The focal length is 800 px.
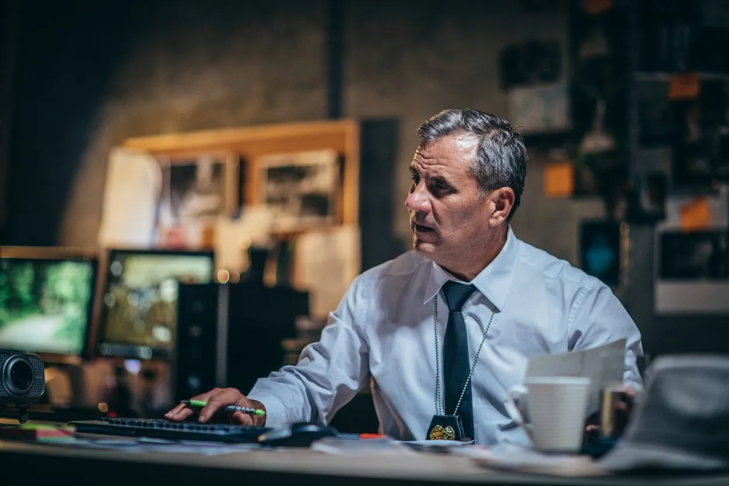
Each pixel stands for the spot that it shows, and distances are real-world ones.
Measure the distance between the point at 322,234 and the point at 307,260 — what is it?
131 millimetres

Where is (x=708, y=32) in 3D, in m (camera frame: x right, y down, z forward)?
(1.22, -0.75, 2.84)

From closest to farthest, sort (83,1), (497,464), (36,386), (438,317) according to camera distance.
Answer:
(497,464) → (36,386) → (438,317) → (83,1)

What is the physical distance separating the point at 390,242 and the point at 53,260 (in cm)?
134

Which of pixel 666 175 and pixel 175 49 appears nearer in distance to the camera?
pixel 666 175

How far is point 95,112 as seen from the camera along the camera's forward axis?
165 inches

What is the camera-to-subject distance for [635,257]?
9.42ft

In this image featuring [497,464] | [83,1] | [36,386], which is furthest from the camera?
[83,1]

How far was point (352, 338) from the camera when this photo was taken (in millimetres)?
1945

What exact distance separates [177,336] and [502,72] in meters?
1.60

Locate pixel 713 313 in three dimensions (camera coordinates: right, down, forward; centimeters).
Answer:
(121, 24, 279)

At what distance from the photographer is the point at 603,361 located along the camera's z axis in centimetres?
122

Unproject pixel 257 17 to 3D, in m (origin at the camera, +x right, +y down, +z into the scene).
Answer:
(-0.50, -1.06, 3.74)

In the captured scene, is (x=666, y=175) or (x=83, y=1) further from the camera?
(x=83, y=1)

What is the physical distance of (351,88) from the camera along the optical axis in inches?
137

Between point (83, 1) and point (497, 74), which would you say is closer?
point (497, 74)

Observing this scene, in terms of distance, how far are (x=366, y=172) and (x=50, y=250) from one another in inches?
70.5

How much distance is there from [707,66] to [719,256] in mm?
675

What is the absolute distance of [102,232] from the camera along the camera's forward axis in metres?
3.98

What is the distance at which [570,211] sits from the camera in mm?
3018

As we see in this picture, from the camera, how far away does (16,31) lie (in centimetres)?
435

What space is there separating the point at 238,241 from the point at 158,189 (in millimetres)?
552

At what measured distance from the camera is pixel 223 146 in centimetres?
374
